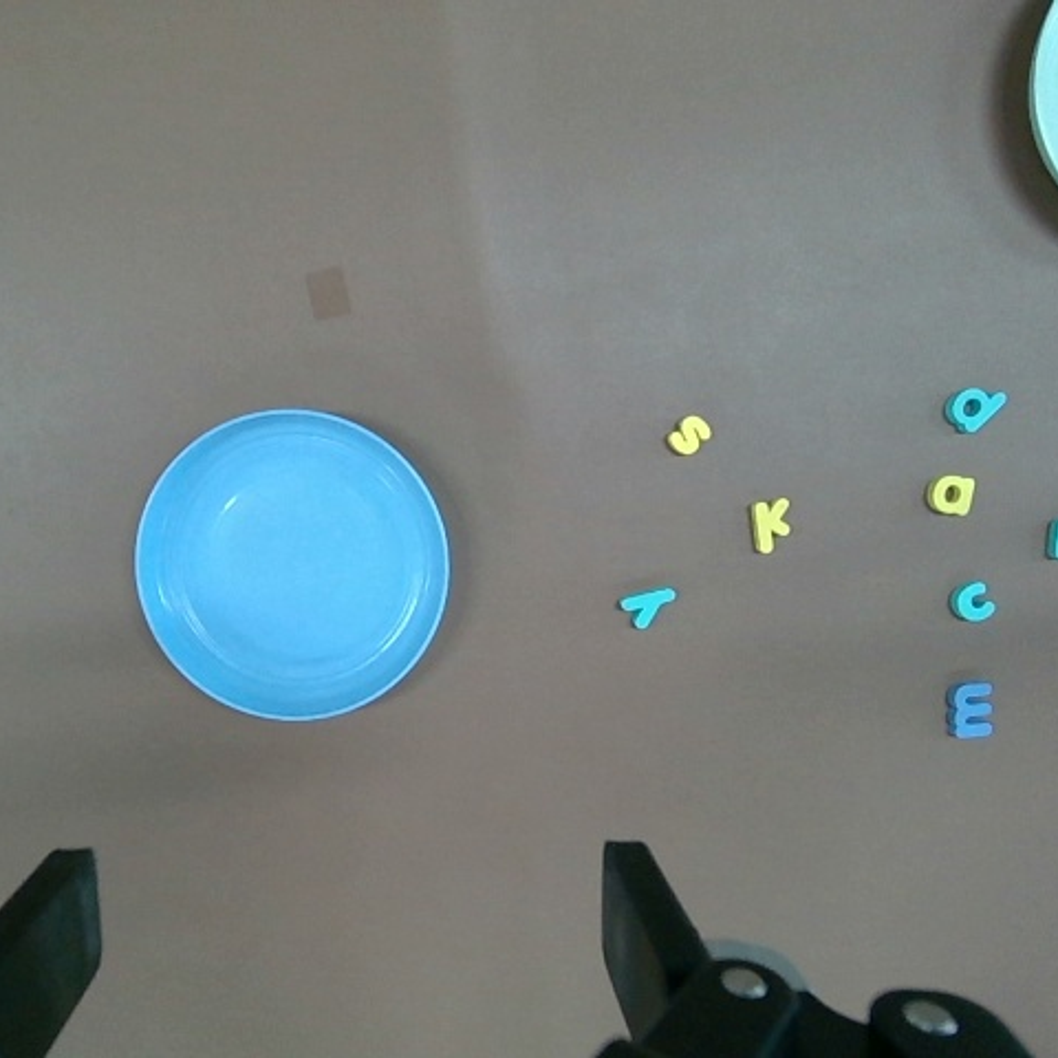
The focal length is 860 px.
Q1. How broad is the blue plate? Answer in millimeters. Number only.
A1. 199

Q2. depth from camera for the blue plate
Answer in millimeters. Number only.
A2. 554

